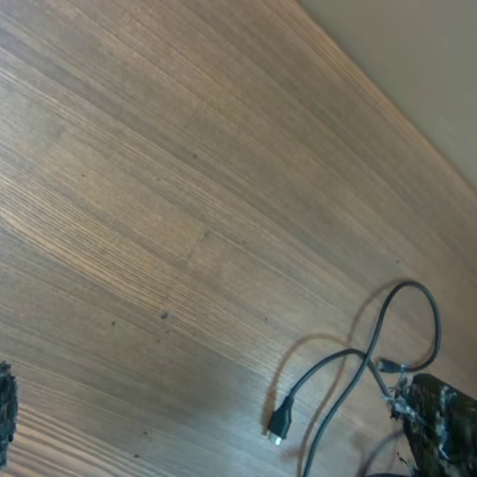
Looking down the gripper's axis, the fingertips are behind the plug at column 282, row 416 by 271 millimeters.
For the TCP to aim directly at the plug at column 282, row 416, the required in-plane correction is 73 millimeters to the right and 315 millimeters down.
